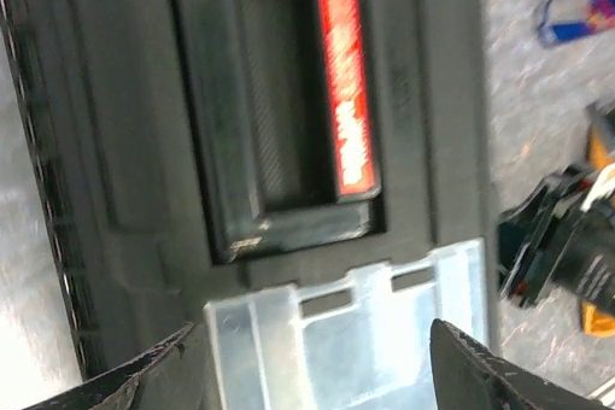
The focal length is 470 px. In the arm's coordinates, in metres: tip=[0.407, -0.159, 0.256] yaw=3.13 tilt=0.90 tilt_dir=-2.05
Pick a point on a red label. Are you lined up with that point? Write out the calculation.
Red label: pixel (339, 7)
Spot straight below the gripper: (272, 316)
Gap right in the picture ≈ 0.028 m
Gap up in the picture ≈ 0.117 m
Picture right, in the arm's axes = (cos(yaw), sin(yaw)) = (cos(3.13), sin(3.13)) = (-1.000, 0.012)
Picture up, in the arm's axes = (-sin(yaw), cos(yaw)) = (-0.012, -1.000)
Move = gap right × picture right + gap up × picture up = 0.028 × (-1.000, 0.012) + 0.117 × (-0.012, -1.000) = (-0.029, -0.117) m
Target = tip + move = (0.407, -0.159) + (-0.029, -0.117) = (0.378, -0.276) m
Length of the move = √((-0.029)² + (-0.117)²) = 0.121 m
Lined up (within 0.02 m)? 0.121 ≥ 0.02, so no
